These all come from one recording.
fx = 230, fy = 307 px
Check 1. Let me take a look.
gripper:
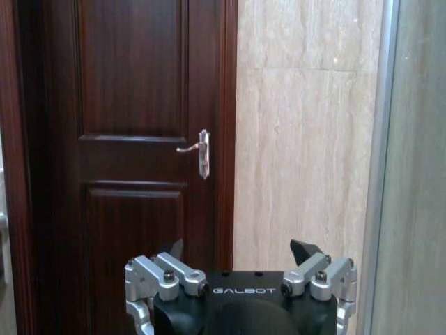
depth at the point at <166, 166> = 92 centimetres
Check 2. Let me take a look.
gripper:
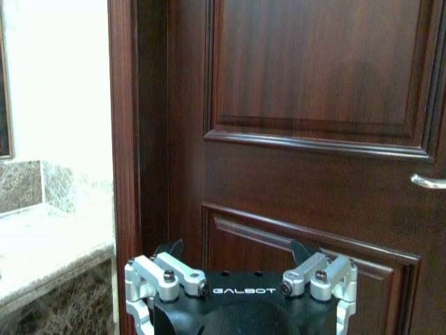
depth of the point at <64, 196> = 70 centimetres
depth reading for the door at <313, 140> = 44 centimetres
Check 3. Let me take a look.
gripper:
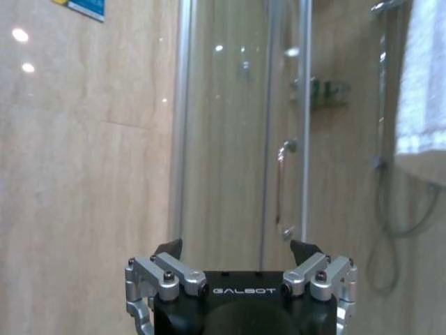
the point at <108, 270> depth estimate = 65 centimetres
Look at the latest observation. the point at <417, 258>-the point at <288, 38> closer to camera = the point at <288, 38>
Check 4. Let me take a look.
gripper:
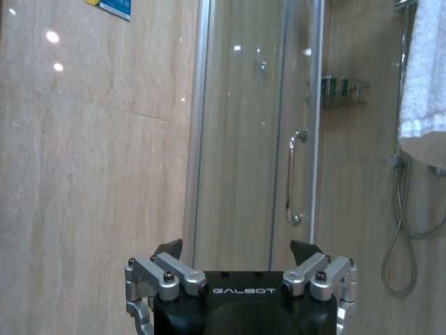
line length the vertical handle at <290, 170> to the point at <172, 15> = 56 centimetres
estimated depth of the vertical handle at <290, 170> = 49 centimetres
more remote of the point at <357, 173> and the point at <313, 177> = the point at <357, 173>
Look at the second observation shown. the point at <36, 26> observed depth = 70 centimetres
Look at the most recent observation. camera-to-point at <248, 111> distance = 63 centimetres
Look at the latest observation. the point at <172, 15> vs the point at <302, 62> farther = the point at <172, 15>
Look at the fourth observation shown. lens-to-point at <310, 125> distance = 49 centimetres
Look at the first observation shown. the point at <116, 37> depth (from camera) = 87 centimetres
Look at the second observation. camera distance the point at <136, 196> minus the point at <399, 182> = 16 centimetres
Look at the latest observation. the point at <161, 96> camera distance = 74 centimetres
